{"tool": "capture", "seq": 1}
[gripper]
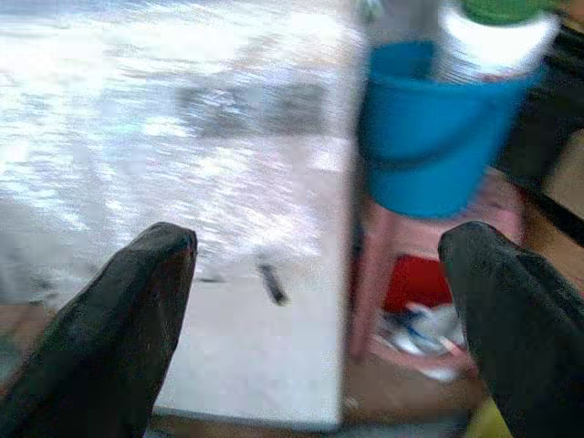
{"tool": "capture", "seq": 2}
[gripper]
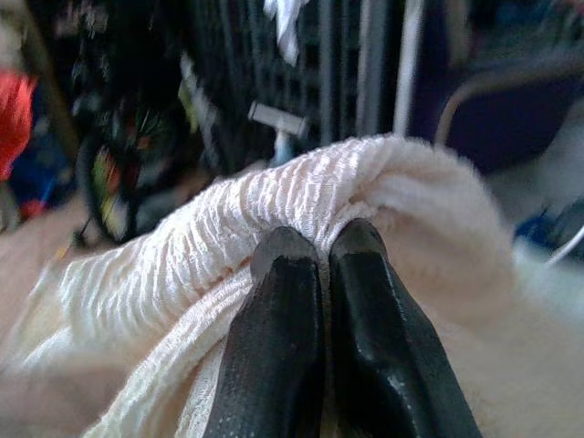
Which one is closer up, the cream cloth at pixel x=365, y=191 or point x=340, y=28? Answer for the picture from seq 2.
The cream cloth at pixel x=365, y=191
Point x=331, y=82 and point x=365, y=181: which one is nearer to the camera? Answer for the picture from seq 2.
Point x=365, y=181
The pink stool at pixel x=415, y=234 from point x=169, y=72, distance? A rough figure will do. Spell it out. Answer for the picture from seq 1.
Eighteen inches
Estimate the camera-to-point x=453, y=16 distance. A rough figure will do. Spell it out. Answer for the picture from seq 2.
Thirty-eight inches
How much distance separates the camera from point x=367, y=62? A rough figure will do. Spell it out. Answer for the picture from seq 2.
Thirty-seven inches
